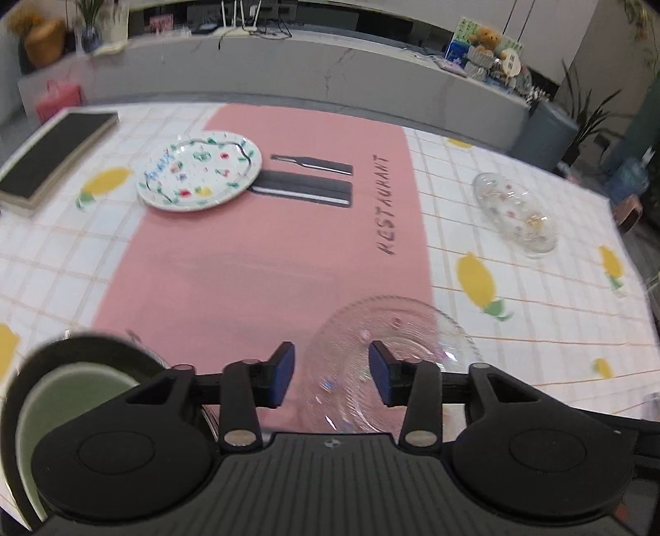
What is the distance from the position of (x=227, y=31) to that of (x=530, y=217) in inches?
56.56

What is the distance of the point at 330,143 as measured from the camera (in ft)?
1.246

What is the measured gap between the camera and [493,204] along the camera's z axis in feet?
1.204

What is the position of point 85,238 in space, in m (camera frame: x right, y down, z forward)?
(-0.253, -0.038, 0.241)

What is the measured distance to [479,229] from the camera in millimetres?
333

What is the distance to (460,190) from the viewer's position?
37.4cm

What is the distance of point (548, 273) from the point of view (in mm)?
318

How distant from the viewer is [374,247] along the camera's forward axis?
0.950 ft

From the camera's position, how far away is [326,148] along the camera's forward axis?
0.372 metres

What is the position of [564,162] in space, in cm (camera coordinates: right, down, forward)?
(133.6, -64.6, 129.5)

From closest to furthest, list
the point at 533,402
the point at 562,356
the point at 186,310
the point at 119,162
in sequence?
the point at 533,402
the point at 186,310
the point at 562,356
the point at 119,162

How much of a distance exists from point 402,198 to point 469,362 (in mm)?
193

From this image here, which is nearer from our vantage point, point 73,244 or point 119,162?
point 73,244

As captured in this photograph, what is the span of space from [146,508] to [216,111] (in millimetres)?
487

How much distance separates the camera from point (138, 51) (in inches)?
38.10

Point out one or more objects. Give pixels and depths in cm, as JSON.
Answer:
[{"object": "pink mat", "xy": [256, 248], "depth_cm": 26.7}, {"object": "painted plate", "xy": [199, 174], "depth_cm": 30.2}]

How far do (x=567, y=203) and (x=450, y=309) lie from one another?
0.411 m

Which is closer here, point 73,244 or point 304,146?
point 73,244
